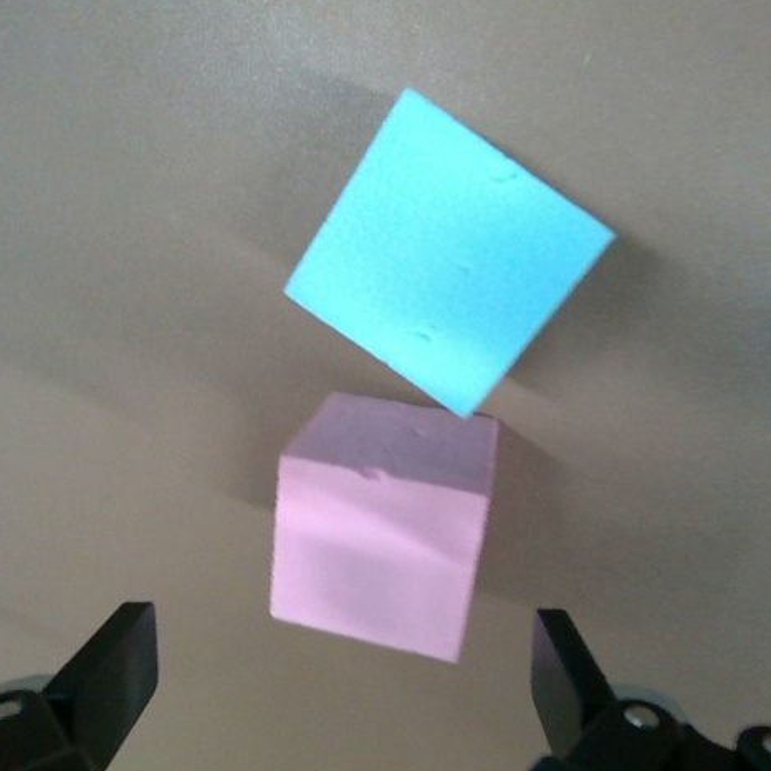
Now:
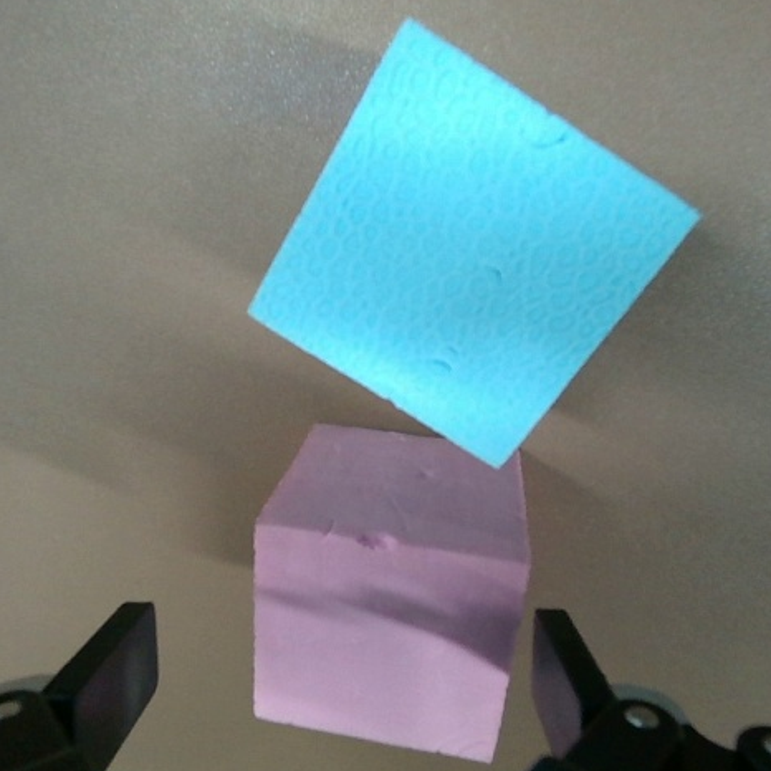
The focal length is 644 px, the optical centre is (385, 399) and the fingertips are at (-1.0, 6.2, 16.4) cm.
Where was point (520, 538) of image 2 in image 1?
[484, 480]
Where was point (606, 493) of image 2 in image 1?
[568, 461]
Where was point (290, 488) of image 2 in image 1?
[308, 434]
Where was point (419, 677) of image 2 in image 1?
[400, 587]
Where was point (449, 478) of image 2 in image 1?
[436, 436]
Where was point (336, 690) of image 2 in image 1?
[336, 595]
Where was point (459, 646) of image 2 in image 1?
[432, 561]
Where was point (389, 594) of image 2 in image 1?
[380, 517]
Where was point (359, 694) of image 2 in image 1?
[354, 599]
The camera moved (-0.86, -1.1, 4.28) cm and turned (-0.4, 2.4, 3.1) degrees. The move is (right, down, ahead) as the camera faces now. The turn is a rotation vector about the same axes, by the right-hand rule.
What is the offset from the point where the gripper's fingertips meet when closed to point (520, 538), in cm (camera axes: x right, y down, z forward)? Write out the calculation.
Same point in image 1: (484, 480)
Lens distortion: small
Corrected for the turn = (484, 480) rotated by (0.4, -2.4, -3.1) degrees = (461, 470)
Disparity in y = 470 - 538 = -68 px
Pixels from centre = 470 - 399 = 71 px
Depth = (focal length × move down - pixels from centre × move ahead) / disparity = (644 × (-1.1) - 71 × 4.28) / (-68) = (-708.4 - 303.88) / (-68) = -1012.28 / (-68) = 14.9 cm
Right of the camera = (x - centre x) × depth / focal length = (520 - 385) × 14.9 / 644 = 3.1 cm
Down from the camera = (y - centre y) × depth / focal length = (538 - 399) × 14.9 / 644 = 3.2 cm
From the fingertips = (right, down, depth) - fingertips = (3.1, 3.2, 14.9) - (-1.0, 6.2, 16.4) = (4.1, -3.0, -1.5) cm
Between the fingers? no
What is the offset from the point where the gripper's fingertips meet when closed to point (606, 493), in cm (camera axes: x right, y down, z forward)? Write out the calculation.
Same point in image 1: (568, 461)
Lens distortion: small
Corrected for the turn = (568, 461) rotated by (0.4, -2.4, -3.1) degrees = (542, 447)
Disparity in x = 542 - 606 = -64 px
Pixels from centre = 542 - 385 = 157 px
Depth = (focal length × move right - pixels from centre × move ahead) / disparity = (644 × (-0.86) - 157 × 4.28) / (-64) = (-553.84 - 671.96) / (-64) = -1225.8 / (-64) = 19.2 cm
Right of the camera = (x - centre x) × depth / focal length = (606 - 385) × 19.2 / 644 = 6.6 cm
Down from the camera = (y - centre y) × depth / focal length = (493 - 399) × 19.2 / 644 = 2.8 cm
From the fingertips = (right, down, depth) - fingertips = (6.6, 2.8, 19.2) - (-1.0, 6.2, 16.4) = (7.6, -3.4, 2.8) cm
Between the fingers? no
